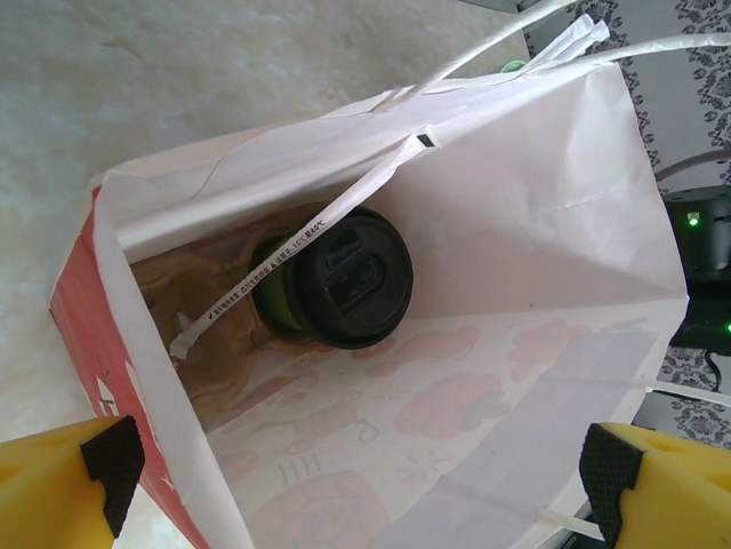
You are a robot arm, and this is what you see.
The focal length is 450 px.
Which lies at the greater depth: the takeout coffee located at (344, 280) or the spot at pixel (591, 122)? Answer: My answer is the takeout coffee located at (344, 280).
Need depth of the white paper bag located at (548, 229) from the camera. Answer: Roughly 0.237m from the viewpoint.
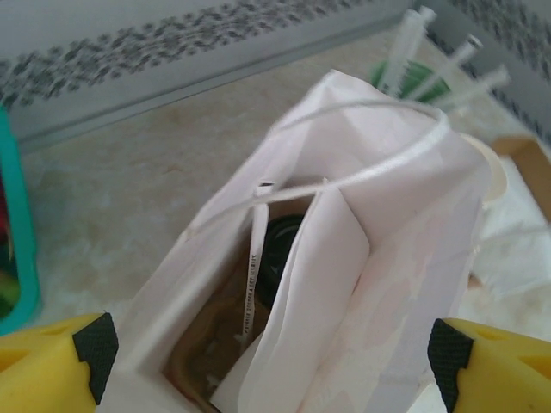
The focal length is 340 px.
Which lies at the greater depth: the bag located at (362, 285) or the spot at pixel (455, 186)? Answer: My answer is the bag located at (362, 285).
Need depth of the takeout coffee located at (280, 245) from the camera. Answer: Roughly 0.318m from the viewpoint.
